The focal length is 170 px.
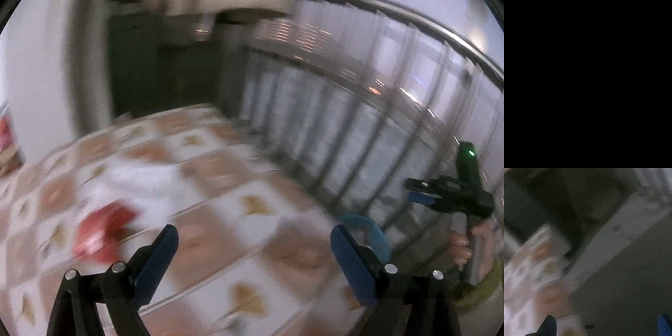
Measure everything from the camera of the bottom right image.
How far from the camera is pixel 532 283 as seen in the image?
0.330 meters

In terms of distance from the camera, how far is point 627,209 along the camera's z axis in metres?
1.202

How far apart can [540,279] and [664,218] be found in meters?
0.849

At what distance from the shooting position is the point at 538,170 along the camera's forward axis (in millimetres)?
1190

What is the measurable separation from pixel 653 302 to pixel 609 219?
780mm

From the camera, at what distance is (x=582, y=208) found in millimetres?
1411

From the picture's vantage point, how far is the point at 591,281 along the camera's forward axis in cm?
92.8

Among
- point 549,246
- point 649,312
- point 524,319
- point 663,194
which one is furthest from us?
point 663,194

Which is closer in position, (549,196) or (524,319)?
(524,319)

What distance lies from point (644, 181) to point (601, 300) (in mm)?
860

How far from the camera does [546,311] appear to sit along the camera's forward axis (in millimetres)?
250

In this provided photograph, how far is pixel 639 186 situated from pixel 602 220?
0.392 meters

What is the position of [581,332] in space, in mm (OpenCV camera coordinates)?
(-11, 111, 212)

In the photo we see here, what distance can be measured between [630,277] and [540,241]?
19.47 inches

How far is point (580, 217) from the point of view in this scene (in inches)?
54.99

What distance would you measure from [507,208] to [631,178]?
0.921 m

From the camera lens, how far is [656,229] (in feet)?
2.932

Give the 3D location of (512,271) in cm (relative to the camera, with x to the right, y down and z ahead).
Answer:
(-23.4, 5.1, 47.0)

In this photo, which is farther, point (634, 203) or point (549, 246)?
point (634, 203)

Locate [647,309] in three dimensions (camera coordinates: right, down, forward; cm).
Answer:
(24.4, 23.4, 62.4)

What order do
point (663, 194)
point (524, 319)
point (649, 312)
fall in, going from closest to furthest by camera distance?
point (524, 319), point (649, 312), point (663, 194)

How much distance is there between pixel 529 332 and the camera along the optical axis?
23.4 centimetres

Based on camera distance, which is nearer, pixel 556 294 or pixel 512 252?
pixel 556 294
